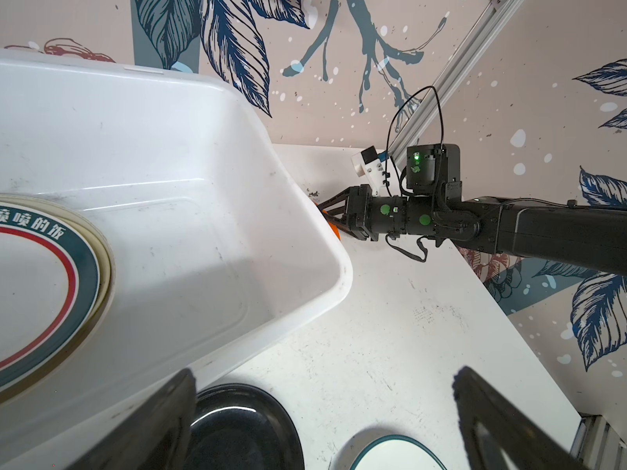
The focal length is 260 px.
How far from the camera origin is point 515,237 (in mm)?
284

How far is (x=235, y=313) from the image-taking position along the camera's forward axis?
33.7cm

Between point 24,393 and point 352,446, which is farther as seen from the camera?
point 352,446

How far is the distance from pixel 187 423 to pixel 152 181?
37.1cm

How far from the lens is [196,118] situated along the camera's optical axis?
1.171 feet

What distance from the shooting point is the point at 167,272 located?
33.2cm

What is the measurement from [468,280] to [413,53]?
49.2 cm

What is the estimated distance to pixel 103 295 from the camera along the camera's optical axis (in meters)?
0.272

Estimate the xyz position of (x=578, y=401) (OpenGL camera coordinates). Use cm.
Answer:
(55.9, -32.8, -54.0)

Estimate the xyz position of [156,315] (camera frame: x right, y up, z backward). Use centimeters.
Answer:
(-17.3, -8.4, -30.2)

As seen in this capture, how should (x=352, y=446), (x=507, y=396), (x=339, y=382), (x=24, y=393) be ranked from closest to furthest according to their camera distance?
(x=24, y=393) < (x=352, y=446) < (x=339, y=382) < (x=507, y=396)

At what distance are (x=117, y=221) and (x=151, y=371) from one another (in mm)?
179

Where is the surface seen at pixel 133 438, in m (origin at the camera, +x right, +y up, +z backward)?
(-0.044, -0.047, -0.068)

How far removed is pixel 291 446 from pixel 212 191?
0.335m

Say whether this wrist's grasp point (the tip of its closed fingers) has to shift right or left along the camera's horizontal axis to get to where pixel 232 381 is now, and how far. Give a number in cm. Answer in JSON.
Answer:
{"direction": "left", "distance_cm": 9.1}

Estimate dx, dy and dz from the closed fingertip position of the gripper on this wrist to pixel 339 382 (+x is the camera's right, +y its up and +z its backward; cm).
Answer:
(3.1, -12.9, -25.0)

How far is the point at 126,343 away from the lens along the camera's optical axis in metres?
0.278

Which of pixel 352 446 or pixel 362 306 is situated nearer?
pixel 352 446

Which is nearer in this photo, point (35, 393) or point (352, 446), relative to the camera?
point (35, 393)

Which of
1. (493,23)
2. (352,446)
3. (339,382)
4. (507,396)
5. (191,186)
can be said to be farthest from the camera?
(493,23)

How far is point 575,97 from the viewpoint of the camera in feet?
1.533

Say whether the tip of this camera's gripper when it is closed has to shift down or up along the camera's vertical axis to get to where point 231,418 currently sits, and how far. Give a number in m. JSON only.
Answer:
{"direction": "down", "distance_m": 0.123}

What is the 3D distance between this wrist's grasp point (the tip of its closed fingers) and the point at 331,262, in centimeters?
17.3

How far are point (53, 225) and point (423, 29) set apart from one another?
2.237 feet

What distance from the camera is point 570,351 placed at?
536mm

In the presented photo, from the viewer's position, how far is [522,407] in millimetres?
445

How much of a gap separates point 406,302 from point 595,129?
449mm
